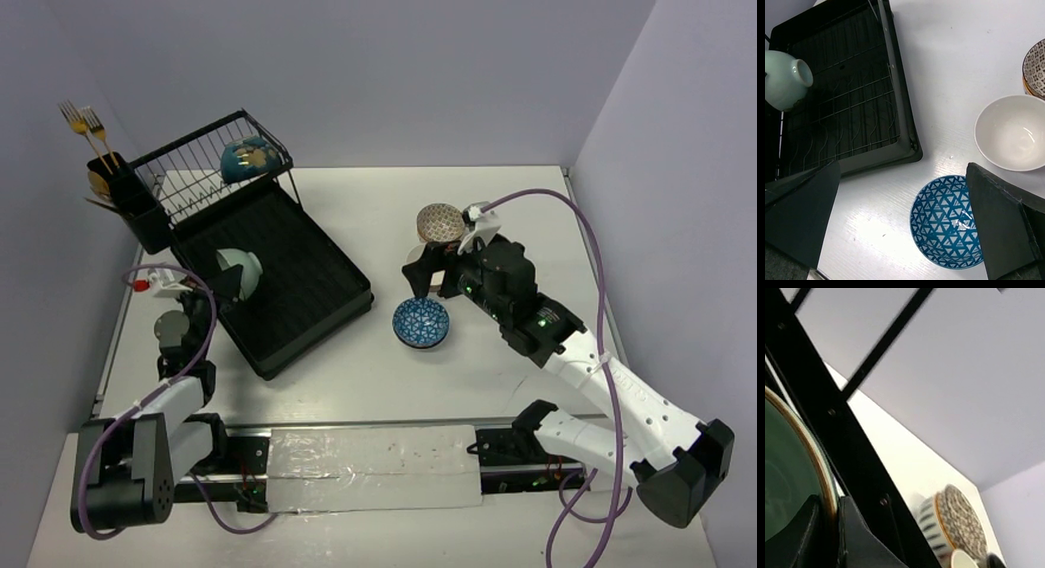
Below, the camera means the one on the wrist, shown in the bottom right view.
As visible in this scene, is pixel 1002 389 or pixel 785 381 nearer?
pixel 785 381

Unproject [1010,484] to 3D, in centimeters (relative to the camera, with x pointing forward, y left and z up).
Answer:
(103.8, -26.3, -14.3)

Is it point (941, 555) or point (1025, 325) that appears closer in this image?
point (941, 555)

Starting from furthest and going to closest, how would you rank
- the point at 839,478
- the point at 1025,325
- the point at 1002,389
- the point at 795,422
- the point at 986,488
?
the point at 986,488, the point at 1002,389, the point at 1025,325, the point at 839,478, the point at 795,422

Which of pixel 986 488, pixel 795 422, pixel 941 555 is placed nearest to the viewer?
pixel 795 422

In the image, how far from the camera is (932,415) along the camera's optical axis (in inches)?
31.07

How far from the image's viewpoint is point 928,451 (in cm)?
84.9

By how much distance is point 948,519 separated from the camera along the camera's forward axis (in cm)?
55.2

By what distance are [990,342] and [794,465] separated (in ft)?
1.929

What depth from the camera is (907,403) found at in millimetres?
748

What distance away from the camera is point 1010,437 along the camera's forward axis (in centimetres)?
90.6

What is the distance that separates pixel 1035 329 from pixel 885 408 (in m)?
0.281

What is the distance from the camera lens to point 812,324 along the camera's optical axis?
22.63 inches

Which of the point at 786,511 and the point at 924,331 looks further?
the point at 924,331

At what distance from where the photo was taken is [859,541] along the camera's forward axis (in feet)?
0.311

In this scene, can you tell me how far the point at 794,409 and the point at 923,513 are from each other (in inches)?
11.19

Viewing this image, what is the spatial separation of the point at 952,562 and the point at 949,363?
34.5cm

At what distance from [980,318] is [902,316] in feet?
1.125

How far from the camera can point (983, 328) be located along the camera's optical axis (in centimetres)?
66.0

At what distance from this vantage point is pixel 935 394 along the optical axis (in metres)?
0.747

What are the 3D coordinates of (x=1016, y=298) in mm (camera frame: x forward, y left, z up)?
(634, -163, 193)

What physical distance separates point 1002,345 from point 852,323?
260mm

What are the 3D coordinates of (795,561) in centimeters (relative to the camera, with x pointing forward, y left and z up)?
(8.0, 2.3, -2.8)
